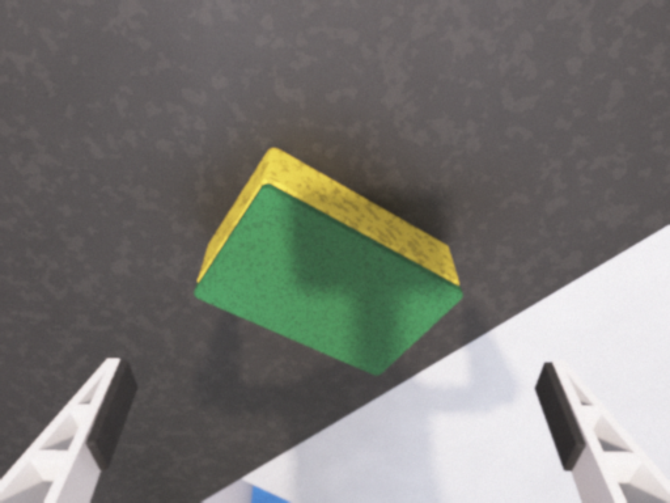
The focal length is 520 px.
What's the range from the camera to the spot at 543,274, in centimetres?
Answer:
about 25.8cm
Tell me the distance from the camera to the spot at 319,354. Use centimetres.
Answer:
about 29.1cm
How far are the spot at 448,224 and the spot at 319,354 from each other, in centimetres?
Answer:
about 10.5cm
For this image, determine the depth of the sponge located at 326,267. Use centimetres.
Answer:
about 20.8cm
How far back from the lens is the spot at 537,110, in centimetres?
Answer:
about 20.6cm
